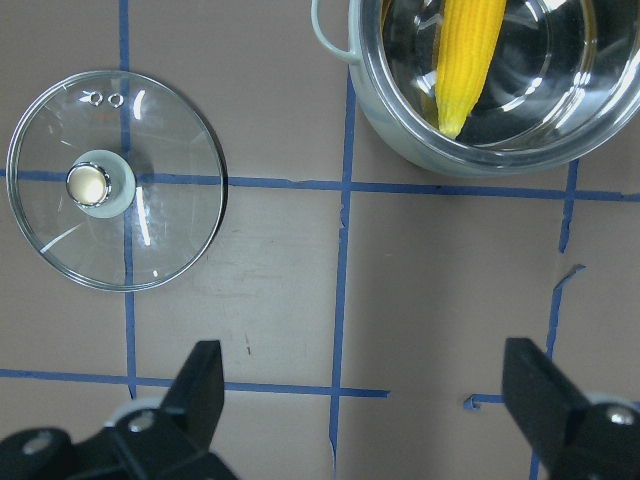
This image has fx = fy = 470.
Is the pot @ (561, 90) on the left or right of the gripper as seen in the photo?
Right.
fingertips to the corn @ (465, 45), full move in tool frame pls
9.5 cm to the right, 14.7 cm up and 26.2 cm forward.
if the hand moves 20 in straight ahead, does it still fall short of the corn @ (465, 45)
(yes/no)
No.
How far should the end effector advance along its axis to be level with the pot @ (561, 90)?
29.7 cm.
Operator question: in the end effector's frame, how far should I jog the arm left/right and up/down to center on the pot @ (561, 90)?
19.3 cm to the right and 11.5 cm up.
